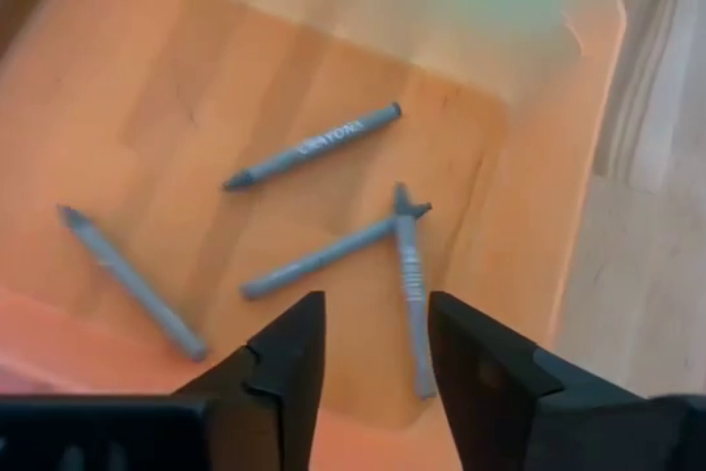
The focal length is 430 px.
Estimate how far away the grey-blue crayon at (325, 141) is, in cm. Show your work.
True size ≈ 8.7 cm
Edges: (224, 187), (400, 108)
Size in the image = sqrt((400 - 224)^2 + (187 - 108)^2) = 193 px
Distance from the camera = focal length * true size / size in the image = 430 * 8.7 / 193 = 19.4 cm
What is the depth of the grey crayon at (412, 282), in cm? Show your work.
True size ≈ 9.0 cm
Edges: (400, 183), (427, 397)
Size in the image = sqrt((427 - 400)^2 + (397 - 183)^2) = 216 px
Distance from the camera = focal length * true size / size in the image = 430 * 9.0 / 216 = 17.9 cm
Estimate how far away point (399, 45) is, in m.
0.207
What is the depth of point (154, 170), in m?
0.184
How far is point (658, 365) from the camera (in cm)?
17.8
